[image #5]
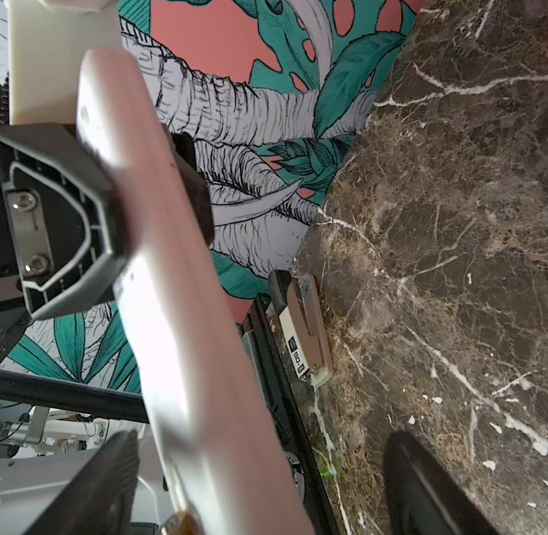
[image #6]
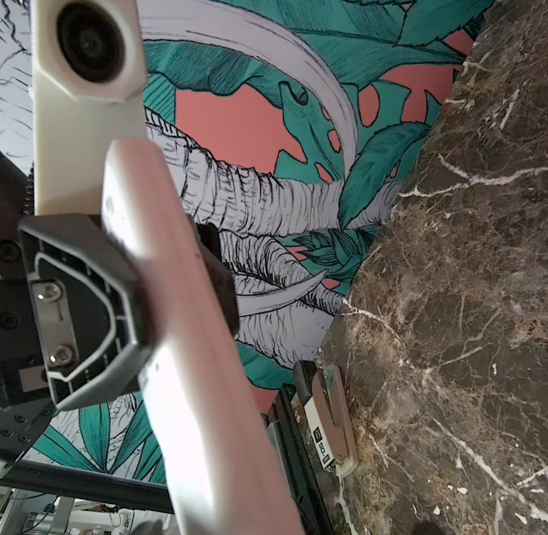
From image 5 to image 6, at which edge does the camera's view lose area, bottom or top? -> Bottom.
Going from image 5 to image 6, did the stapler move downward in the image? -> Yes.
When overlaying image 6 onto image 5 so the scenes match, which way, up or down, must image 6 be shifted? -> Up.
